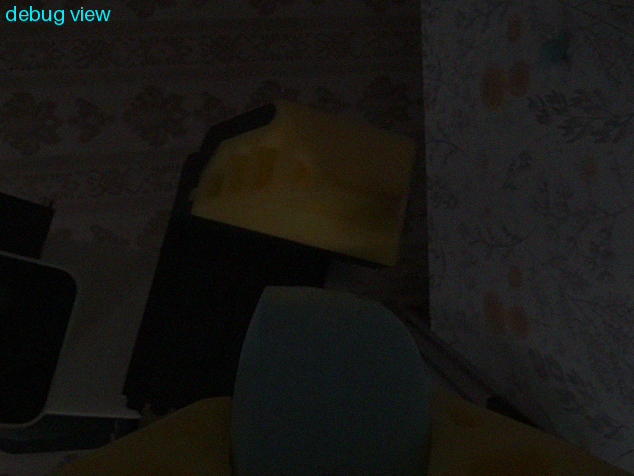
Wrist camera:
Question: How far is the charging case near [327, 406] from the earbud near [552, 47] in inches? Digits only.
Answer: 15.1

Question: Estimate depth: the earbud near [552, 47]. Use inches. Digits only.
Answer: 15.2

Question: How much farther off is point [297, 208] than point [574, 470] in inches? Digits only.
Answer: 1.8

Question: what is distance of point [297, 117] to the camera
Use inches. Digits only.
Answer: 4.7

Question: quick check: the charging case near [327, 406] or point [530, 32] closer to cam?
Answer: charging case near [327, 406]

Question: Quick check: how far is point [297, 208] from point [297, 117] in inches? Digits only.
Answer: 0.8

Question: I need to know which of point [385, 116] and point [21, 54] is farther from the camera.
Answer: point [385, 116]

